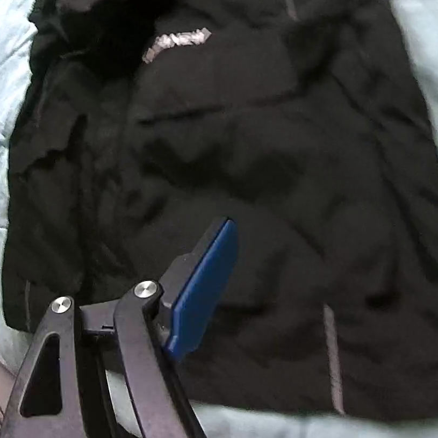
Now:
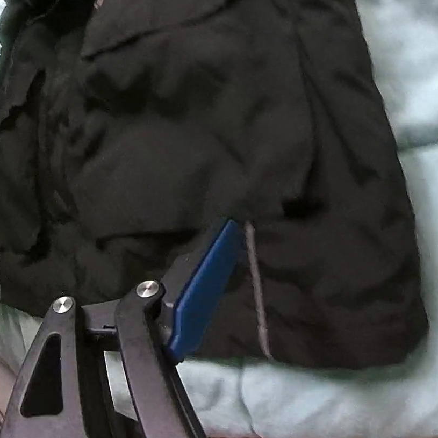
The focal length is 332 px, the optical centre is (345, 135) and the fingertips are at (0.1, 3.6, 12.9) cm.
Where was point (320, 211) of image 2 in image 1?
[394, 301]
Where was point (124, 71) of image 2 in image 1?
[187, 144]
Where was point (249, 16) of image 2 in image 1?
[323, 107]
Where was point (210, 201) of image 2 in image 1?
[286, 283]
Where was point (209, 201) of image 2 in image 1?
[284, 283]
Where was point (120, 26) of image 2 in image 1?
[179, 94]
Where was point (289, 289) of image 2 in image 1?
[365, 362]
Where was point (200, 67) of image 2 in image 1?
[273, 155]
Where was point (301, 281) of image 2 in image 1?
[376, 356]
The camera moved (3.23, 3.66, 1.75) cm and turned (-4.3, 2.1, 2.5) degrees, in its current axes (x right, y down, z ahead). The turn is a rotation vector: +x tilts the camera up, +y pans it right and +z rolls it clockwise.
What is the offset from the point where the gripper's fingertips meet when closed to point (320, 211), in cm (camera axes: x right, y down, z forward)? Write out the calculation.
Match in image 1: (394, 301)
Lens distortion: too large to triangulate
Depth ≈ 13.5 cm
Right of the camera = (x − centre x) × depth ÷ focal length = (320 − 345) × 13.5 ÷ 332 = -1.0 cm
Down from the camera = (y − centre y) × depth ÷ focal length = (211 − 135) × 13.5 ÷ 332 = 3.1 cm
From the fingertips = (right, down, depth) − fingertips = (-1.0, 3.1, 13.5) − (0.1, 3.6, 12.9) = (-1.1, -0.5, 0.6) cm
Between the fingers? maybe
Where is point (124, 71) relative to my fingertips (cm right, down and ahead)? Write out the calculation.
Match in image 1: (187, 144)
Lens distortion: too large to triangulate
Depth ≈ 17.7 cm
Right of the camera ≈ -14.3 cm
Down from the camera ≈ -4.1 cm
From the fingertips = (right, down, depth) − fingertips = (-14.3, -4.1, 17.7) − (0.1, 3.6, 12.9) = (-14.4, -7.7, 4.8) cm
Between the fingers? no
